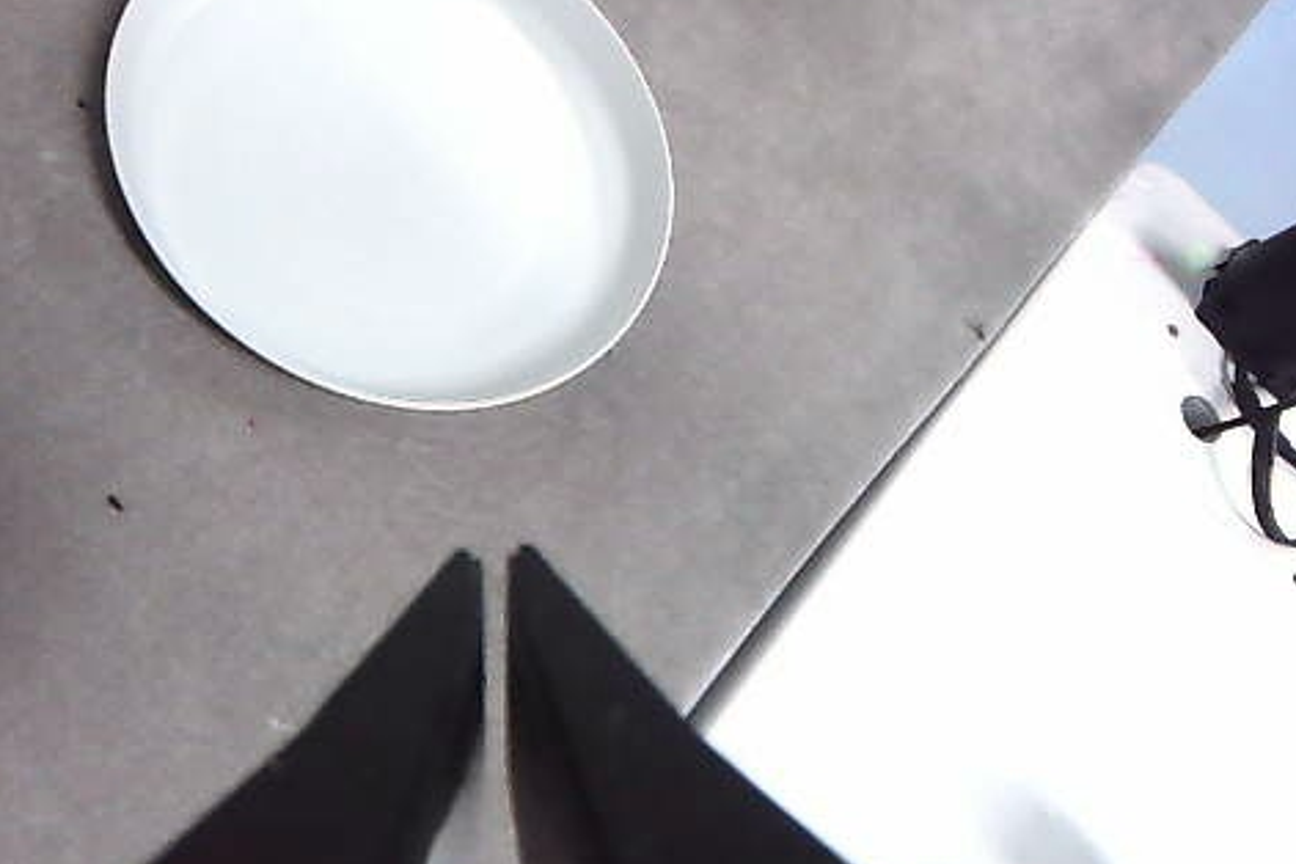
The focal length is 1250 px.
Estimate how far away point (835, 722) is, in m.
0.39
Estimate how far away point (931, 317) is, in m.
0.47
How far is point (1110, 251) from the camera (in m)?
0.53
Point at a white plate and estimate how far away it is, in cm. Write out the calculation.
Position in the image: (386, 144)
Edges: (126, 16), (652, 280)
Apparent size = √((652 − 126)² + (280 − 16)²) = 589 px
Real size ≈ 18.7 cm
Depth = focal length × real size / apparent size = 1250 × 18.7 / 589 = 39.7 cm
